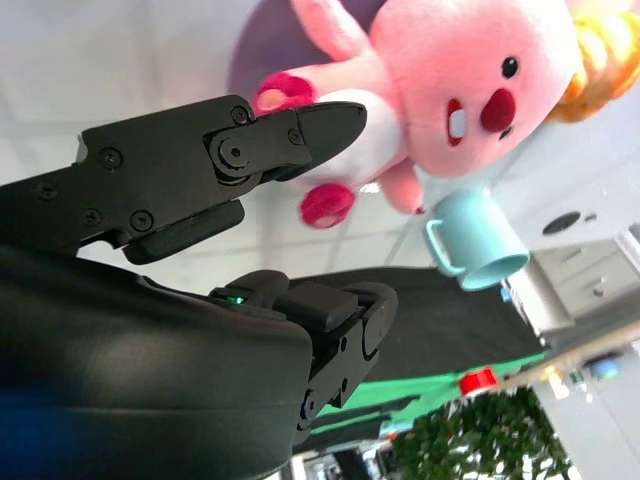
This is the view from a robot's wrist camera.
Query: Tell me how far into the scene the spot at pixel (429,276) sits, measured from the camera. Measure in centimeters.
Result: 97.4 centimeters
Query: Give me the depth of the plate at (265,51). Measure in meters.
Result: 0.258 meters
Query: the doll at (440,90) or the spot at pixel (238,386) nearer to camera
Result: The spot at pixel (238,386)
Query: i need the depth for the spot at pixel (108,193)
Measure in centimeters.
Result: 6.9 centimeters
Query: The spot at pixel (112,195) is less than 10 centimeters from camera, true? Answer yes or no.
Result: Yes
